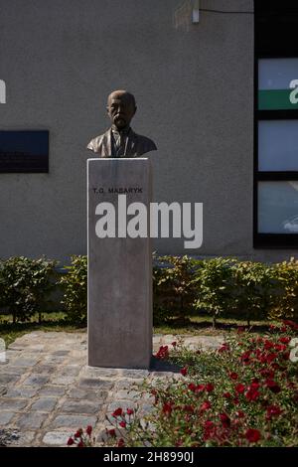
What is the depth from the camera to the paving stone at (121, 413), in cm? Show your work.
Opposite edges: (105, 413), (136, 410)
Real span parallel to the image plane ≈ 25.2 cm
Apparent span = √((136 - 105)² + (413 - 410)²) = 31 px
Focal length ≈ 500 px
Depth = focal length · real span / apparent span = 500 · 25.2 / 31 = 406.5 cm
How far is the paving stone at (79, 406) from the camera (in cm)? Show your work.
Opposite edges: (61, 407), (100, 408)
Real span parallel to the image plane ≈ 31.4 cm
Apparent span = √((100 - 61)² + (408 - 407)²) = 39 px
Depth = focal length · real span / apparent span = 500 · 31.4 / 39 = 402.6 cm
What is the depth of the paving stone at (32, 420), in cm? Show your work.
Opposite edges: (18, 420), (44, 420)
Real span parallel to the image plane ≈ 20.1 cm
Apparent span = 44 - 18 = 26 px
Depth = focal length · real span / apparent span = 500 · 20.1 / 26 = 386.5 cm
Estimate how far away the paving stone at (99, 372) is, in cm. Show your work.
Opposite edges: (83, 370), (120, 374)
Real span parallel to the image plane ≈ 37.7 cm
Apparent span = √((120 - 83)² + (374 - 370)²) = 37 px
Depth = focal length · real span / apparent span = 500 · 37.7 / 37 = 509.5 cm
